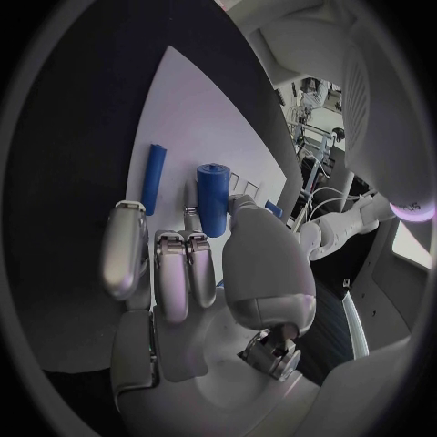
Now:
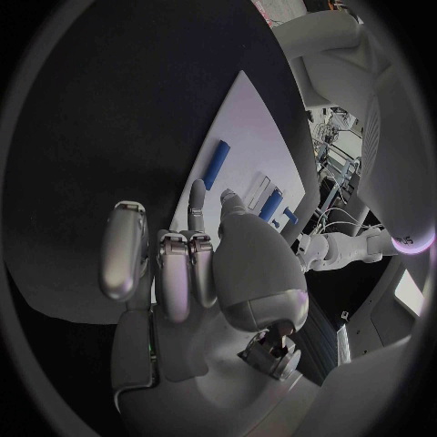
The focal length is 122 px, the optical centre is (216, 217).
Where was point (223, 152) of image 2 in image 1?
[158, 159]
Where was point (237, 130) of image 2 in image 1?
[177, 124]
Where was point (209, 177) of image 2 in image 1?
[146, 198]
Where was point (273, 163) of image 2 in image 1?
[240, 154]
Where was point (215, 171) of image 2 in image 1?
[151, 188]
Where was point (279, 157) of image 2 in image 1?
[246, 146]
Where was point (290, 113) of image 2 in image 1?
[253, 89]
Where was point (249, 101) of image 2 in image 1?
[189, 82]
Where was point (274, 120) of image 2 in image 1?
[231, 100]
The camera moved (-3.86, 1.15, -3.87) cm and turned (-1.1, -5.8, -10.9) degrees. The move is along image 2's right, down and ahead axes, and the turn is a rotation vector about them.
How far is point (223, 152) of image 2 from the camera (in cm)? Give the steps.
Match in image 1: (158, 159)
Lens distortion: too large to triangulate
Depth by eye ≈ 12.8 cm
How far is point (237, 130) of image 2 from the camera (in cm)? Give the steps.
Match in image 1: (177, 124)
Lens distortion: too large to triangulate
Depth by eye ≈ 13.7 cm
